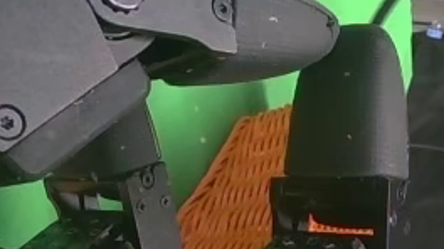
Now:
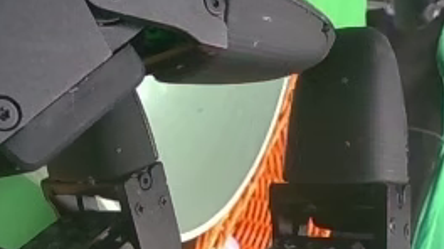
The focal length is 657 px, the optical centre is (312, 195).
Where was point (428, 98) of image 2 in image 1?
out of view
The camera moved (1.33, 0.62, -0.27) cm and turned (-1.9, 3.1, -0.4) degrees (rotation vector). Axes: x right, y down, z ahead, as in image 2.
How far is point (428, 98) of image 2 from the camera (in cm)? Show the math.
In image 1: out of view, so can't triangulate
Depth by eye ~ 121.2 cm
